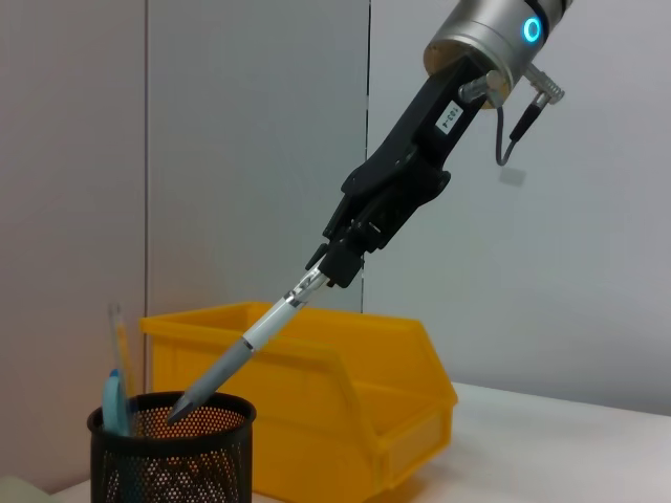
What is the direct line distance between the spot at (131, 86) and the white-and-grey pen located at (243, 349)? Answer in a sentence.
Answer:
Going straight from the spot at (131, 86) to the white-and-grey pen located at (243, 349) covers 26.3 centimetres.
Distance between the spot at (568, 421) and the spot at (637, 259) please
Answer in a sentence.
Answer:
From the spot at (568, 421) to the spot at (637, 259) it is 20.9 centimetres.
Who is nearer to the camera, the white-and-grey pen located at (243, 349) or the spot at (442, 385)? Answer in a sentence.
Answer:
Checking the white-and-grey pen located at (243, 349) against the spot at (442, 385), the one with less depth is the white-and-grey pen located at (243, 349).
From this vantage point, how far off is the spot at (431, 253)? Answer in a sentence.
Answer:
Along the camera's viewing axis, the spot at (431, 253) is 84.3 centimetres out.
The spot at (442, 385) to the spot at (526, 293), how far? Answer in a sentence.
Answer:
The actual distance between the spot at (442, 385) and the spot at (526, 293) is close to 32.0 centimetres.
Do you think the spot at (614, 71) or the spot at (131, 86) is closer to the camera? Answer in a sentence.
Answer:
Between the spot at (614, 71) and the spot at (131, 86), the one more in the foreground is the spot at (131, 86).
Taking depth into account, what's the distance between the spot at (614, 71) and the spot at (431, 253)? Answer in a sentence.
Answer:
The 3D distance between the spot at (614, 71) and the spot at (431, 253) comes to 30.1 centimetres.
